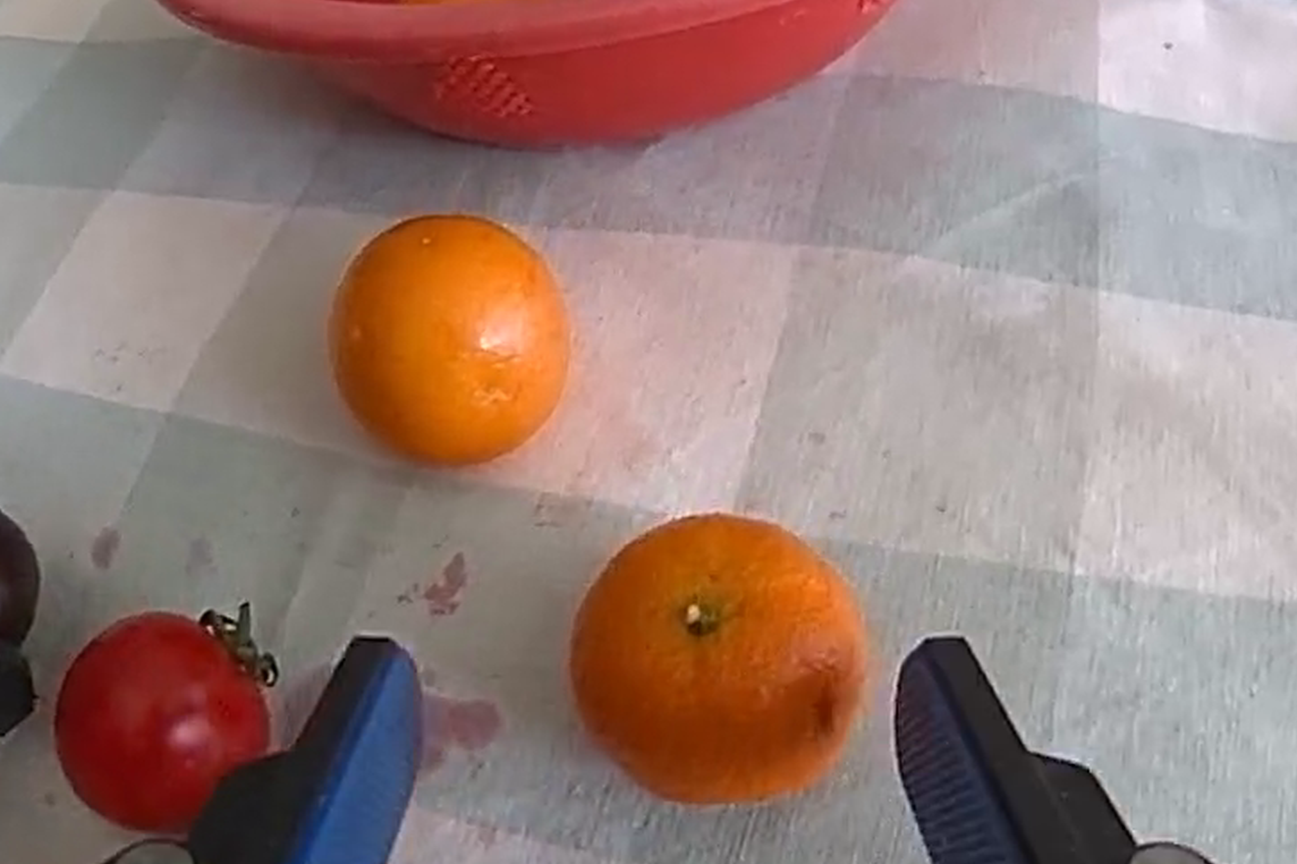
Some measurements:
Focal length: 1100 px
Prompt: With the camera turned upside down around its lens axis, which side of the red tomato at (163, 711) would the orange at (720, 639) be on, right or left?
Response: left

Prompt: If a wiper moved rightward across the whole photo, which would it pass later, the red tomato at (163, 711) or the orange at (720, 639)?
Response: the orange

